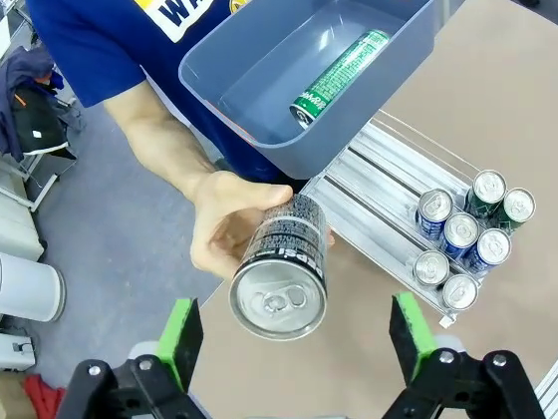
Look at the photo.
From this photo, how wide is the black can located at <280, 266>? About 4.5 cm.
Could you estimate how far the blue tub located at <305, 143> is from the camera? About 32.7 cm.
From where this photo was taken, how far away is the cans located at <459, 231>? About 46.9 cm.
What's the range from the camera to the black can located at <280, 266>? About 18.2 cm.
